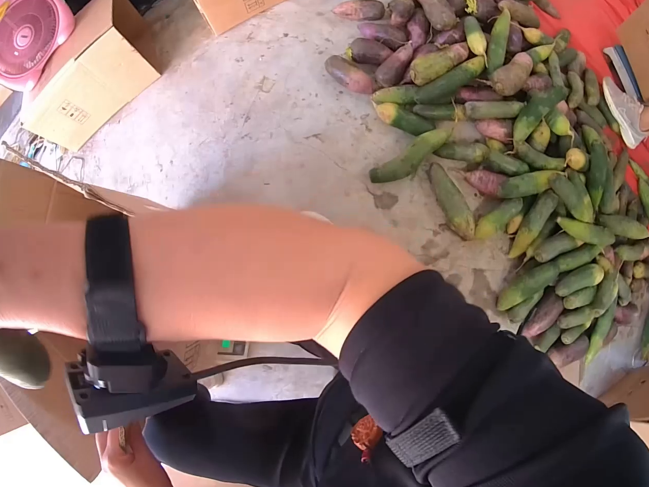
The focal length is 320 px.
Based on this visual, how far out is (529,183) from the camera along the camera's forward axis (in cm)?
62.2

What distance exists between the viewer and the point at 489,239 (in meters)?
0.727

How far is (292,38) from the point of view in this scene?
0.845 metres

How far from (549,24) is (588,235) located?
0.832 metres

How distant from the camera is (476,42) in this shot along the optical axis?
64.4cm

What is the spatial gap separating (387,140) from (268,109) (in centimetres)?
35.1

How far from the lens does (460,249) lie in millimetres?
756

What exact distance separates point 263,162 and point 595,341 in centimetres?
105.1

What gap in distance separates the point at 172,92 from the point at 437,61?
82.9cm

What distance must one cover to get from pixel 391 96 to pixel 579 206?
0.558 metres

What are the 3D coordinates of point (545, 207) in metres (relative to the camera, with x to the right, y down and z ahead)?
(0.516, -0.081, 0.614)

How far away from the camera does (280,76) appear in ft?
2.734

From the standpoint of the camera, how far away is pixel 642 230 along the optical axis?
56.9 centimetres

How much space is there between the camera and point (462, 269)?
738 millimetres

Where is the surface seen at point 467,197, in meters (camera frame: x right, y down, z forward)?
(0.370, -0.118, 0.759)

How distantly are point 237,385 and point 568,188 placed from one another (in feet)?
3.228

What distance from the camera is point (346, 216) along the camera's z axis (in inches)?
30.97

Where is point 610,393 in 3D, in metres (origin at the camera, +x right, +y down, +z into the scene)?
(0.832, 0.488, 0.585)
